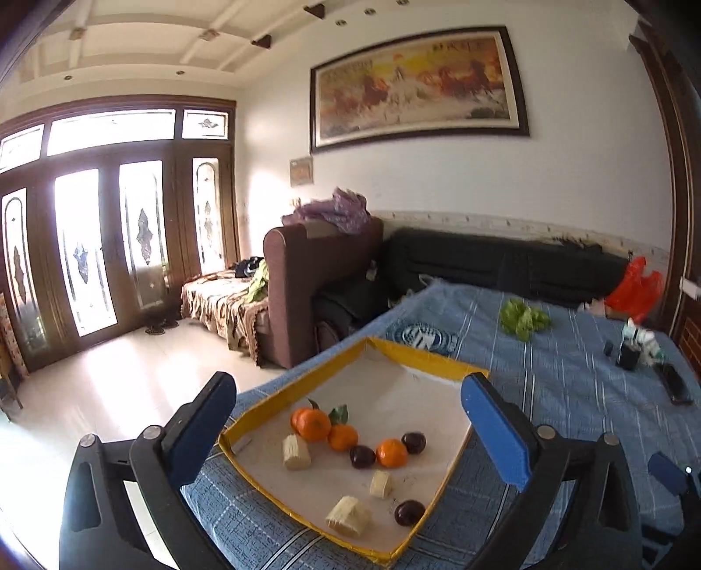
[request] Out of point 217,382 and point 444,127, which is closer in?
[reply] Point 217,382
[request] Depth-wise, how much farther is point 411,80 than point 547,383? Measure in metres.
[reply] 1.2 m
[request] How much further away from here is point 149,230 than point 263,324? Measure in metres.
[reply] 0.6 m
